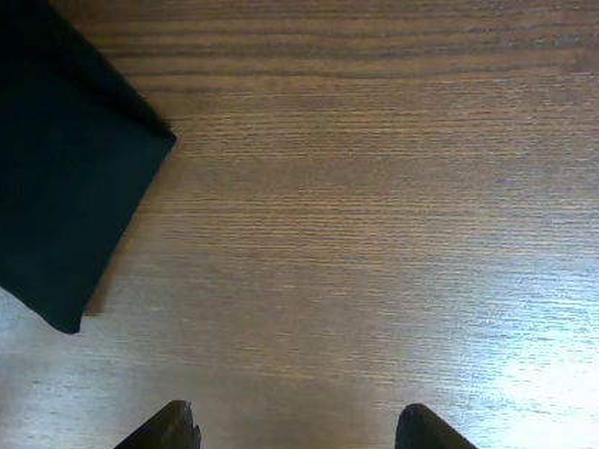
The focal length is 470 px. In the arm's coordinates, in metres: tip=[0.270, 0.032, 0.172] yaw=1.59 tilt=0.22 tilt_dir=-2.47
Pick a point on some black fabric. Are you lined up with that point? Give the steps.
Black fabric: pixel (7, 143)
Going straight down, the gripper lands at: (338, 238)
Offset right in the image ≈ -0.203 m
Offset up in the image ≈ 0.053 m
Image right, in the arm's axes = (cos(yaw), sin(yaw)) = (cos(1.59), sin(1.59)) = (-0.019, 1.000)
Image up, in the arm's axes = (-sin(yaw), cos(yaw)) = (-1.000, -0.019)
Move = offset right × image right + offset up × image up = -0.203 × (-0.019, 1.000) + 0.053 × (-1.000, -0.019) = (-0.049, -0.204) m
Target = tip + move = (0.270, 0.032) + (-0.049, -0.204) = (0.221, -0.172) m
Distance to move = √((-0.049)² + (-0.204)²) = 0.210 m
Lined up (within 0.02 m)? 0.210 ≥ 0.02, so no
